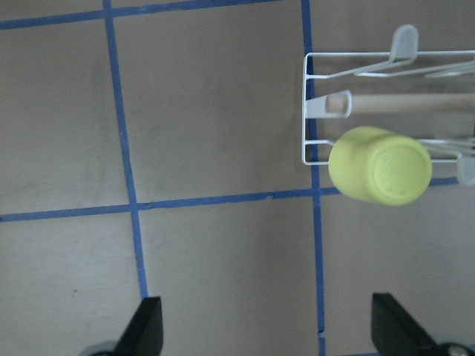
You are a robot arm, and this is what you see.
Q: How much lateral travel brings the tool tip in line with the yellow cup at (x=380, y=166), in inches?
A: About 4.1 in to the right.
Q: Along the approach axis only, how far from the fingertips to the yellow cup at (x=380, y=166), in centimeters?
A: Approx. 12.6 cm.
